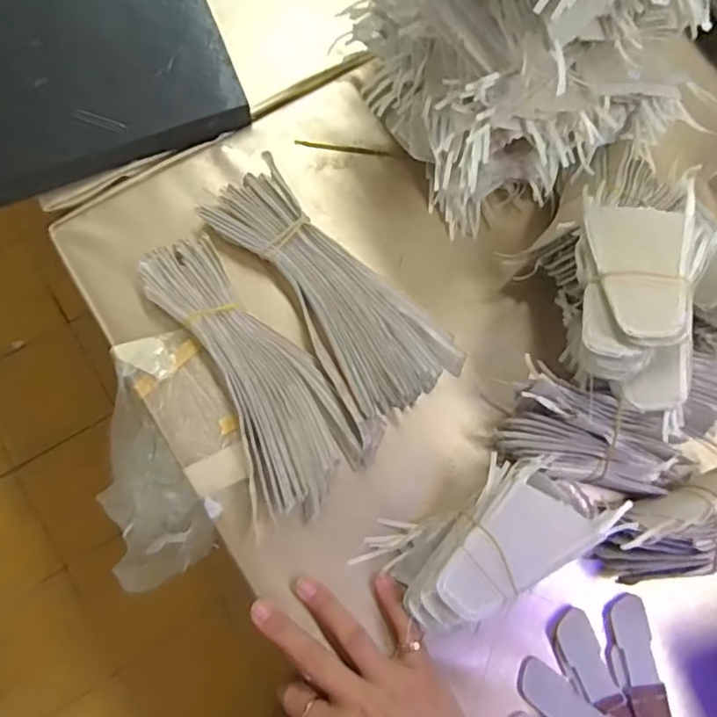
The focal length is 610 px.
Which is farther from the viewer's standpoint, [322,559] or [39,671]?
[39,671]

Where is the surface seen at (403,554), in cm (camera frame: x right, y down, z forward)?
(3.0, 12.9, 40.5)

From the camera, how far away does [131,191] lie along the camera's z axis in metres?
0.459

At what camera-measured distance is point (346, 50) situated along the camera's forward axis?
0.475 metres

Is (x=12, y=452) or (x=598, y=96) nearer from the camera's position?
(x=598, y=96)

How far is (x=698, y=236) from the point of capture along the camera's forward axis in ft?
1.158

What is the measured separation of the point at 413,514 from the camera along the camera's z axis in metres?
0.414

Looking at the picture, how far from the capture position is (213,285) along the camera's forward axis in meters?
0.425

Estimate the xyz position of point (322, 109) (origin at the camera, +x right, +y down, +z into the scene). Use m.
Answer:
(-0.029, -0.195, 0.479)

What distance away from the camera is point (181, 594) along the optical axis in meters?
1.094

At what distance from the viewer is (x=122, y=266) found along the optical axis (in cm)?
45.1

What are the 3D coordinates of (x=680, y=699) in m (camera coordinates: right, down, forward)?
(0.212, 0.224, 0.402)

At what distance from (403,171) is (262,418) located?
21.8 centimetres

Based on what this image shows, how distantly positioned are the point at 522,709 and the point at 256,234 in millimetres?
361

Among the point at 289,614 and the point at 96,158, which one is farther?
the point at 96,158

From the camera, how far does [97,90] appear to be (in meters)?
0.448

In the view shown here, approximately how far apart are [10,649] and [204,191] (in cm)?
95.1

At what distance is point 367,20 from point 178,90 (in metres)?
0.150

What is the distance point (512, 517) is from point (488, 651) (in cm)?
10.0

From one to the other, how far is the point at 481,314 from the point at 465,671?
0.242m

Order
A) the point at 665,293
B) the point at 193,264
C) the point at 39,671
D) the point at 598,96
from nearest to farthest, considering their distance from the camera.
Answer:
the point at 665,293
the point at 598,96
the point at 193,264
the point at 39,671

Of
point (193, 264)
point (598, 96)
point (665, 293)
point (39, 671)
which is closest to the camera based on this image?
point (665, 293)

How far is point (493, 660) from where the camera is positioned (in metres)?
0.397
